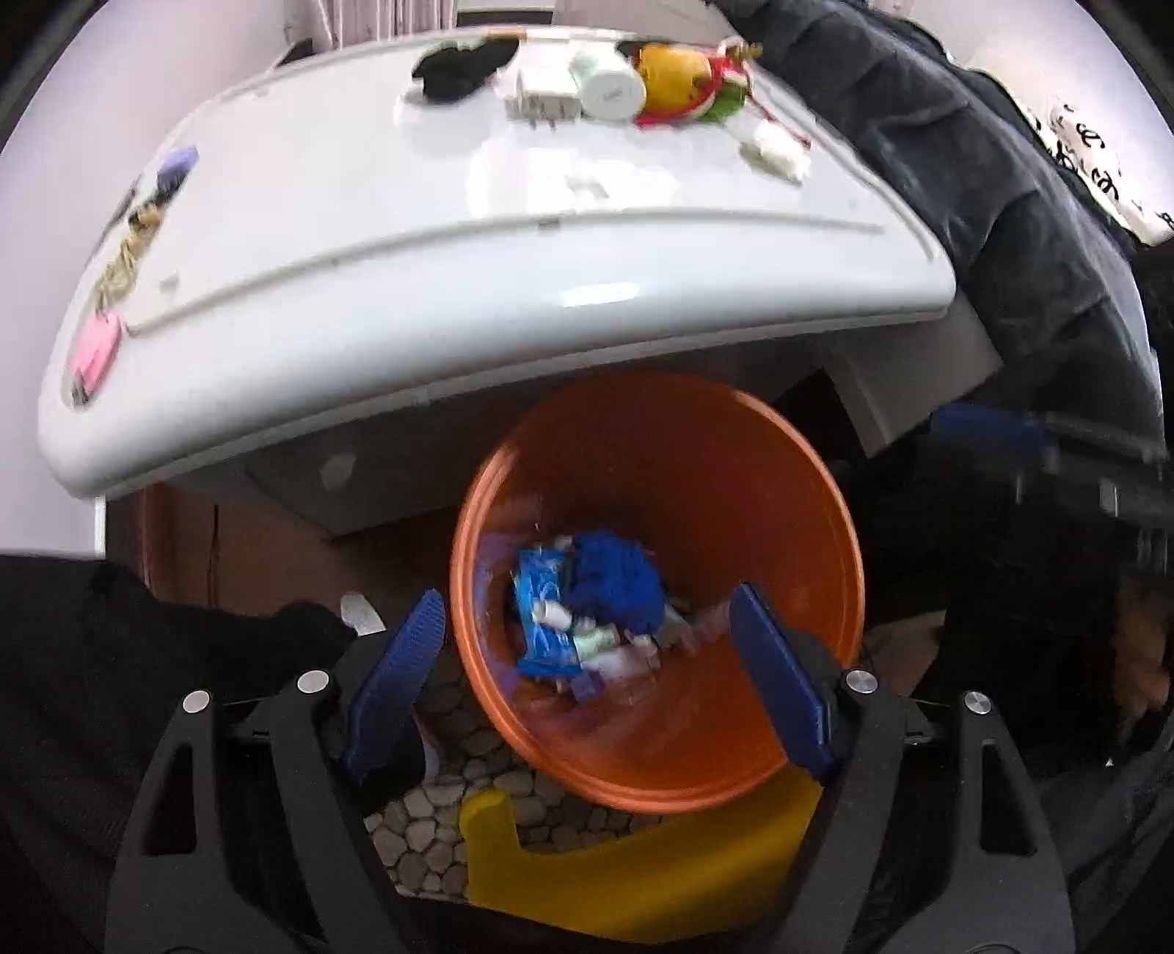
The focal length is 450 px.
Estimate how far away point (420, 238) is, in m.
0.17
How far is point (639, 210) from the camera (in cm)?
19.5
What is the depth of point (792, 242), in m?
0.21
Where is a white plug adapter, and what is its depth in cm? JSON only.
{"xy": [543, 92], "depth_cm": 20.5}
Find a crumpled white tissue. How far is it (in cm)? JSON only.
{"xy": [777, 153], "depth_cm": 23.6}
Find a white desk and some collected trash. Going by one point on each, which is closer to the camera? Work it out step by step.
White desk: pixel (456, 279), depth ≈ 15.9 cm
Collected trash: pixel (587, 609), depth ≈ 38.7 cm
Compare the depths: 15.9 < 38.7
Closer: white desk
